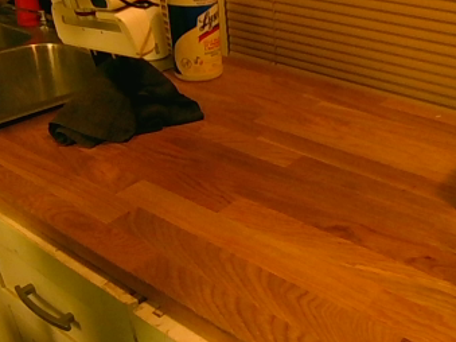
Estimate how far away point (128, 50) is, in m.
0.826
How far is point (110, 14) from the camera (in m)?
0.788
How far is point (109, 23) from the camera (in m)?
0.820
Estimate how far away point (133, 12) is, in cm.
79.7
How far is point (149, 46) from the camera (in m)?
0.826
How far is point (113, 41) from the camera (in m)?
0.834
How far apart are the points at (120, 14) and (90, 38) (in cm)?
11.0
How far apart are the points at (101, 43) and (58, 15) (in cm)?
9.8
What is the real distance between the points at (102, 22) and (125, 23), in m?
0.065
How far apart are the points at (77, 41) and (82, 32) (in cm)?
2.8
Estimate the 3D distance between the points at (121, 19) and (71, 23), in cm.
14.0
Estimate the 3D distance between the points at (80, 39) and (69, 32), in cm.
2.5
